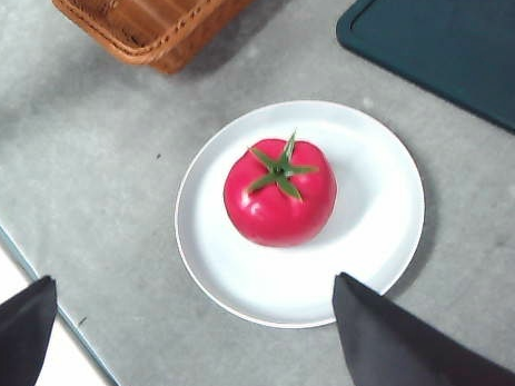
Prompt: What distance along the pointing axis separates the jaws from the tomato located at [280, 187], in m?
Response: 0.212 meters.

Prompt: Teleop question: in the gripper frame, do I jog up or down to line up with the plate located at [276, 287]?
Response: Down.

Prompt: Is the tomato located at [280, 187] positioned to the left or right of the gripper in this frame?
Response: Right.

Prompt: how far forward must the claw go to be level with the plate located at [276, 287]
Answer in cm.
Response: 20.9 centimeters.

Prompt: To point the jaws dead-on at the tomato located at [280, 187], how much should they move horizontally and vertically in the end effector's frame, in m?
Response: Right by 0.059 meters; down by 0.064 meters.

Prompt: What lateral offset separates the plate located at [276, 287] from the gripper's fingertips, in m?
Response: Right by 0.060 meters.

